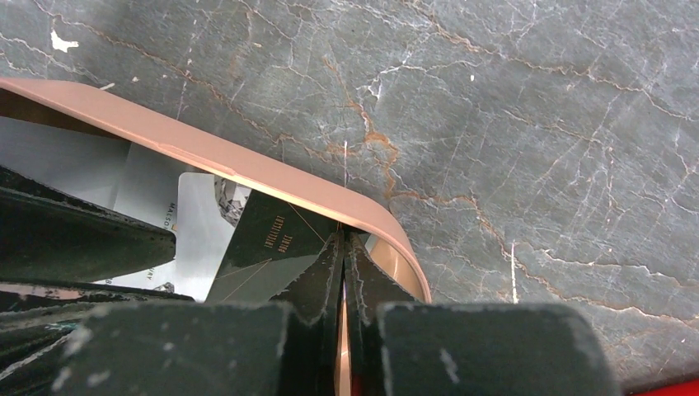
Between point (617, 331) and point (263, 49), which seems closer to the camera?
point (263, 49)

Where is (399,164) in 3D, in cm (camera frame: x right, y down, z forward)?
(2.2, -1.5, 15.4)

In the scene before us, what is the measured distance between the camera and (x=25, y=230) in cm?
10.0

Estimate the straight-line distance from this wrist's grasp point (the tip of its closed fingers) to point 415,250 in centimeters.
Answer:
3.7

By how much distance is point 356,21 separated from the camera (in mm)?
138

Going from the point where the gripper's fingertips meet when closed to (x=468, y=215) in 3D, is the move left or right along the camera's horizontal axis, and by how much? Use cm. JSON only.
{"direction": "right", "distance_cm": 5.6}

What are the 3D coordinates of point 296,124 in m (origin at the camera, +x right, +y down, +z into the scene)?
(-0.022, -0.031, 0.150)

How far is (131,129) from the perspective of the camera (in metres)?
0.114

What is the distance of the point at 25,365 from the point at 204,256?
6.7cm

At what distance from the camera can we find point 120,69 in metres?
0.146

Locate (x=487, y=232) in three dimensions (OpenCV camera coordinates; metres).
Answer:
(0.064, 0.015, 0.162)

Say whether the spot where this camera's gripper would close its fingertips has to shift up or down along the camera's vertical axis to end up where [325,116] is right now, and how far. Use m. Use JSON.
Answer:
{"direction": "up", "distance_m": 0.051}

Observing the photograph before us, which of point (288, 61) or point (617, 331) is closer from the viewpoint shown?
point (288, 61)

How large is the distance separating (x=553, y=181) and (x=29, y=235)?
0.189m

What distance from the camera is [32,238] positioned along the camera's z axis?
10.2 centimetres

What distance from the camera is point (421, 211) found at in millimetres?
160

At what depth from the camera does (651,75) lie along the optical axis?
14.1 centimetres

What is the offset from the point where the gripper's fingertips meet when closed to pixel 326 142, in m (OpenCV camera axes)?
(-0.007, -0.041, 0.003)

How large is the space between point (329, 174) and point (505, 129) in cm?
7.7

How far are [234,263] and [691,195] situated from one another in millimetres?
200

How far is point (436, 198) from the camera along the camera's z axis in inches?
6.22

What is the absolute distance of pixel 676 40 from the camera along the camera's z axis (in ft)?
0.449

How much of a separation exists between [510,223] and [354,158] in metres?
0.076

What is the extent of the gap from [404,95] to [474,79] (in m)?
0.029
